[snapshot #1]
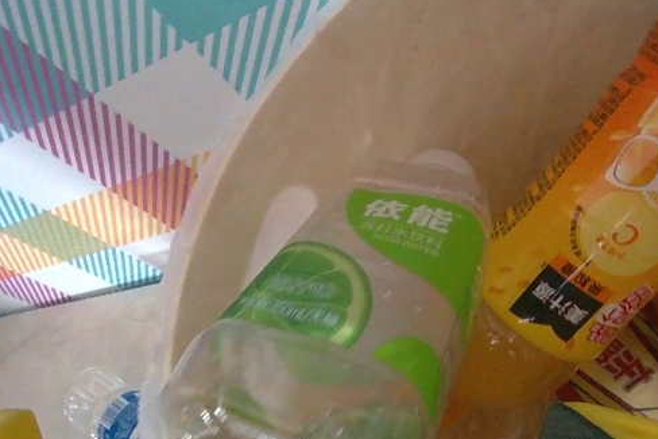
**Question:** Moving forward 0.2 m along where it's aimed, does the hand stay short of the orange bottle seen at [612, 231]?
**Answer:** No

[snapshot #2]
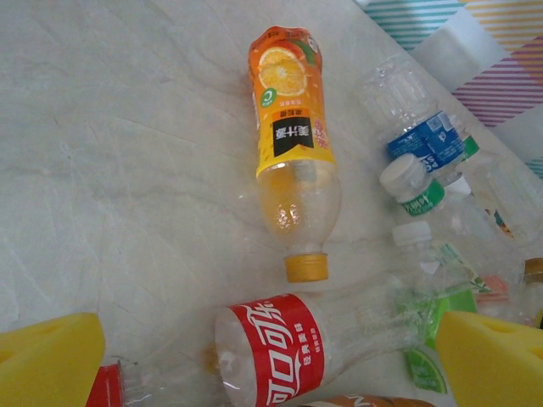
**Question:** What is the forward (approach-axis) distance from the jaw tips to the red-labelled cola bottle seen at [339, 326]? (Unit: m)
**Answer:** 0.089 m

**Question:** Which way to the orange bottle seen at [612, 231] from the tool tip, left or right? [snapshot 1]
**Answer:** Right

